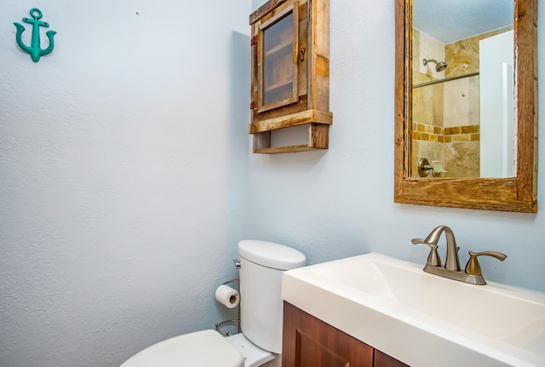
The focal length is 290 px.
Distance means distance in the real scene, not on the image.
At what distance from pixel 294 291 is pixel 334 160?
0.58 metres

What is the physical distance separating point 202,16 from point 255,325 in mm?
1513

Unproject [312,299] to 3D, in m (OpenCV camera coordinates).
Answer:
(0.10, 0.28, 0.70)

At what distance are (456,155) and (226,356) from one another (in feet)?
3.40

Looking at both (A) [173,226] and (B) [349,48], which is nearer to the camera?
(B) [349,48]

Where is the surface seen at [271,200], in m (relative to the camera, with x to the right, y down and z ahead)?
(-0.01, 0.09, 1.49)

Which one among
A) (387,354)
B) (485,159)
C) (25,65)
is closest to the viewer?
(387,354)

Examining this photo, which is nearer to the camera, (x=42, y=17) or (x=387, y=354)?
(x=387, y=354)

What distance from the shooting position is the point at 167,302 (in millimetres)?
1391

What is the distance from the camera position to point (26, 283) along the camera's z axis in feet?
3.55

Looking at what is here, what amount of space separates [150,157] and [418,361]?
1.25 meters

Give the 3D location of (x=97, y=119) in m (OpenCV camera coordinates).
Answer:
(-0.73, -0.27, 1.21)

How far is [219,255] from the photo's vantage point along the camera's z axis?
5.09 feet

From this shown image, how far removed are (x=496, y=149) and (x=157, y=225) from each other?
4.31 ft

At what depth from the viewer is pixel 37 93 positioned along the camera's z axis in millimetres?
1095

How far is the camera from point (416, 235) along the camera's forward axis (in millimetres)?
897

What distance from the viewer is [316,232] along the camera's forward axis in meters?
1.23

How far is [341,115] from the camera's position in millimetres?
1131

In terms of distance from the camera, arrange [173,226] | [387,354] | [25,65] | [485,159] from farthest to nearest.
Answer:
1. [173,226]
2. [25,65]
3. [485,159]
4. [387,354]

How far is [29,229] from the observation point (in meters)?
1.08

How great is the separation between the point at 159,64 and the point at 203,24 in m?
0.34

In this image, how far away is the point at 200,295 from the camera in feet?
4.88

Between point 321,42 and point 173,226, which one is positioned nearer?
point 321,42
